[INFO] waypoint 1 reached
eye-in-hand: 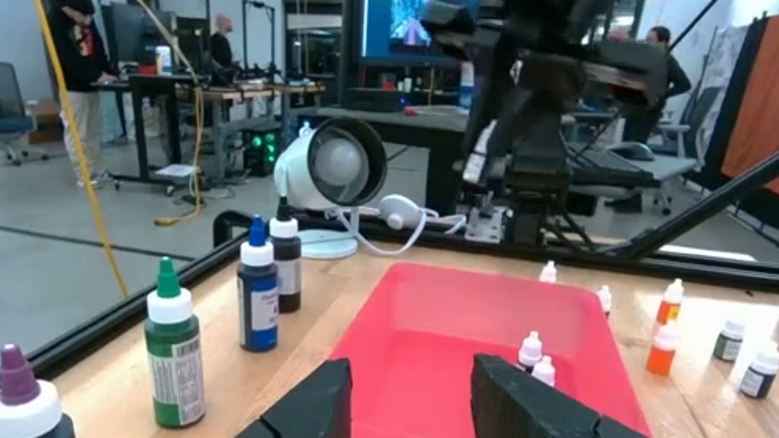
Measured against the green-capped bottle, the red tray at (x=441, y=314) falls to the right in the image.
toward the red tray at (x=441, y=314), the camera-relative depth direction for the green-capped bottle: farther
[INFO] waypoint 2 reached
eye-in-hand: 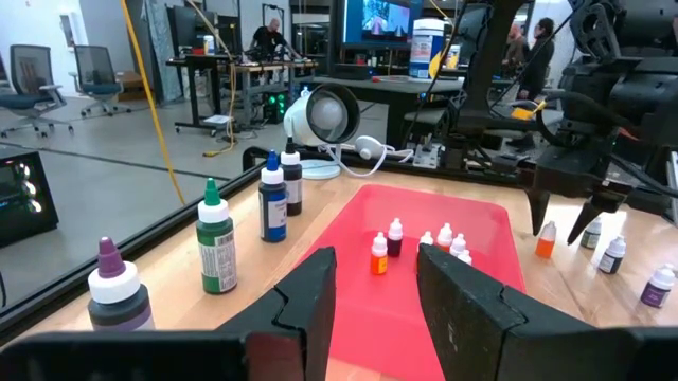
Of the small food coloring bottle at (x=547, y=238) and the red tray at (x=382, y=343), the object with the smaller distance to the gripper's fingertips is the red tray.
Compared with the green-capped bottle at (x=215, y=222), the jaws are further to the right in the image.
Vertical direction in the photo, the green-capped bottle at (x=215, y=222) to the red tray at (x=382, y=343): down.
